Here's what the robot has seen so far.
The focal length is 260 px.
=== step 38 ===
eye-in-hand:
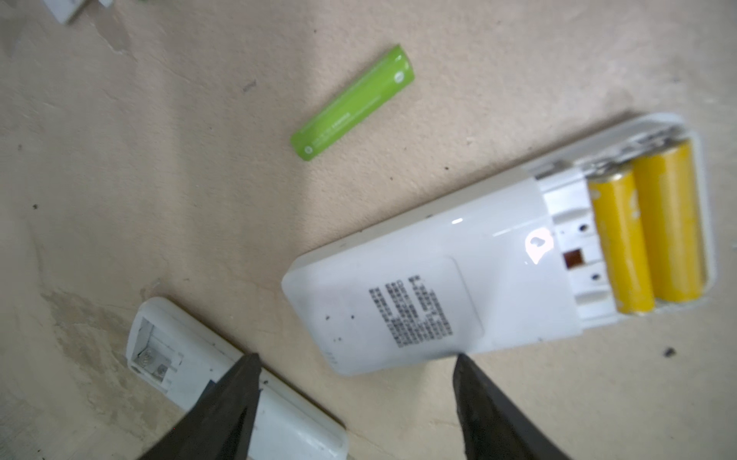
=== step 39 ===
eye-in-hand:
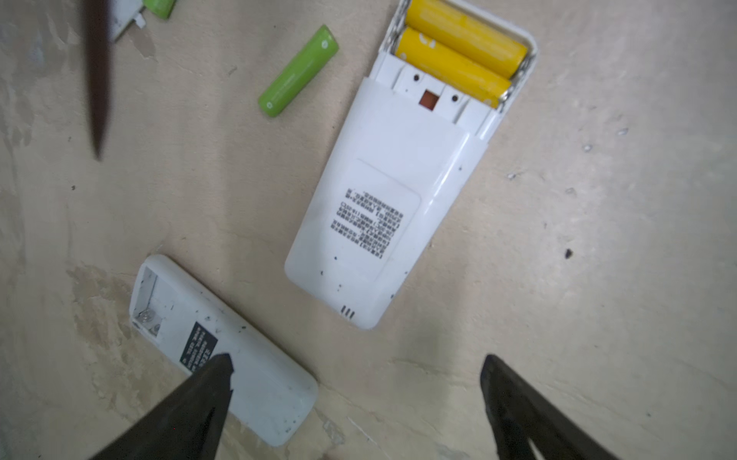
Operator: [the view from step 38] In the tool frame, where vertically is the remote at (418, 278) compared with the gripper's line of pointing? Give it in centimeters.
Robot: That's 3.4 cm up, gripper frame.
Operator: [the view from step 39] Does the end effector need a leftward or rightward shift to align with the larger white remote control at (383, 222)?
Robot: Easy: right.
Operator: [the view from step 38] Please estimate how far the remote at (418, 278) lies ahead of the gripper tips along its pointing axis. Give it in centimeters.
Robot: Around 0.6 cm forward.
